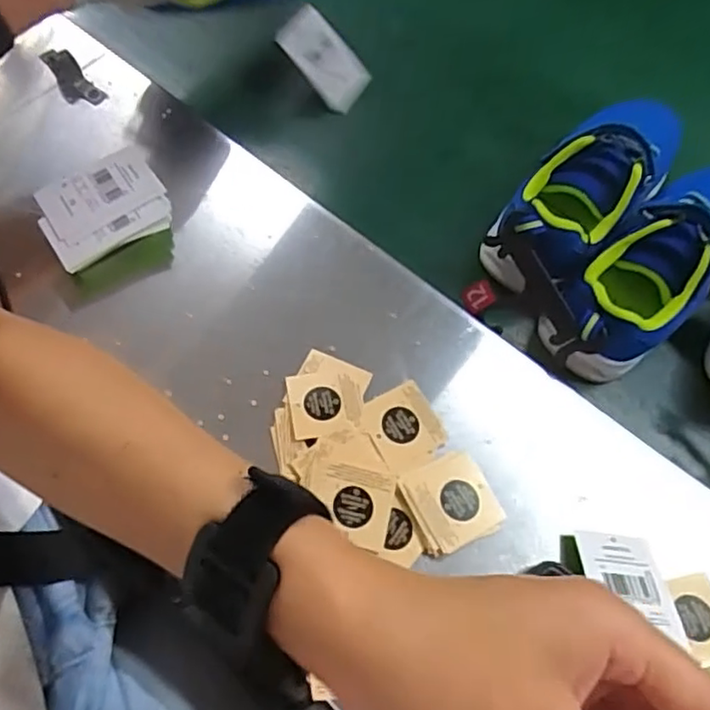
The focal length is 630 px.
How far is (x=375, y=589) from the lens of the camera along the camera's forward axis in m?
0.204

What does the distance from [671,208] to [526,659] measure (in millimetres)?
346

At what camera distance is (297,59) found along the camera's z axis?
52.5cm

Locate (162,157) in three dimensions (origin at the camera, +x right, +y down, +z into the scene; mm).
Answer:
(-158, -163, 499)

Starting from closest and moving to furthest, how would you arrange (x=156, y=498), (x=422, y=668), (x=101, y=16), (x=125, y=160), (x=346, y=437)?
(x=422, y=668) < (x=156, y=498) < (x=346, y=437) < (x=125, y=160) < (x=101, y=16)

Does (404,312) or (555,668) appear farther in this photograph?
(404,312)

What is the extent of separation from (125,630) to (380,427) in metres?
0.240

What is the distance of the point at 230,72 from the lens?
0.552m

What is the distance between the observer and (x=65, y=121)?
0.494 metres

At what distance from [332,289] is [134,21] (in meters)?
0.302

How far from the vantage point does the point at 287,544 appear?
0.214 m

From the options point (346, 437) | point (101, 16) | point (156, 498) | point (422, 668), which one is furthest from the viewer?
point (101, 16)

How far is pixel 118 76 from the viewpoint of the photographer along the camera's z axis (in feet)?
1.647

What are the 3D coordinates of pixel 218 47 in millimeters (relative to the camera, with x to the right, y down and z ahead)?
(-120, -271, 532)

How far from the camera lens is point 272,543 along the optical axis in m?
0.215

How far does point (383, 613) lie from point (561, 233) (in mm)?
308

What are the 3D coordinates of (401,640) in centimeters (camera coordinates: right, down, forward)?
(1.3, 8.3, 19.3)

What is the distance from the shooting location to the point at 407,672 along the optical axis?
18.8cm

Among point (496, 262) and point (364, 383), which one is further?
point (496, 262)

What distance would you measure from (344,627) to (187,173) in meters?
0.406

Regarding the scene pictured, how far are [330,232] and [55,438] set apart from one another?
273 mm

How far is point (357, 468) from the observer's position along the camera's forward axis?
1.264ft

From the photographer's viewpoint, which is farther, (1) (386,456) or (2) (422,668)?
(1) (386,456)
